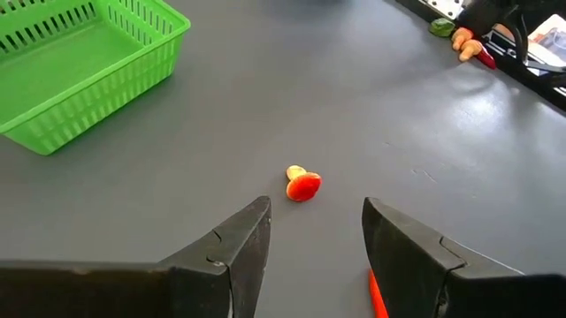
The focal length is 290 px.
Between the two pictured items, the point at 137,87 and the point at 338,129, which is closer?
the point at 137,87

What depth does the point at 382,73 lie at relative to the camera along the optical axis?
363mm

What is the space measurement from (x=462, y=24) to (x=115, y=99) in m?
0.50

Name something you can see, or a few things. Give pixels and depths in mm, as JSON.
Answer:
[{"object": "green basket", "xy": [80, 71], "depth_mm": 240}]

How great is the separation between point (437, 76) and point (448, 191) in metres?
0.18

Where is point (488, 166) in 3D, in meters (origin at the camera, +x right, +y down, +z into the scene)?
(0.241, 0.006, 0.338)

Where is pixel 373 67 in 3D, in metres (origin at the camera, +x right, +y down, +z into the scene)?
(0.112, -0.120, 0.364)

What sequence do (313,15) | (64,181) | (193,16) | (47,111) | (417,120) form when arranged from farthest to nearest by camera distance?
(313,15) > (417,120) > (193,16) > (64,181) > (47,111)

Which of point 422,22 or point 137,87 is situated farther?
point 422,22

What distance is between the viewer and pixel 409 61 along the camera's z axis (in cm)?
39.4

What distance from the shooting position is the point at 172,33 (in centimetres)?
21.8

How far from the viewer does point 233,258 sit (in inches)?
2.44

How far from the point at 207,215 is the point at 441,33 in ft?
1.48

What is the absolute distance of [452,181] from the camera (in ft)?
1.01

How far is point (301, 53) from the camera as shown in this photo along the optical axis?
0.34 meters

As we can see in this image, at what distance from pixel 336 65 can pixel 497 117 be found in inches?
9.55

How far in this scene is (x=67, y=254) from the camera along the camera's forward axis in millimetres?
181

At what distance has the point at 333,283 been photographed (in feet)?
0.72
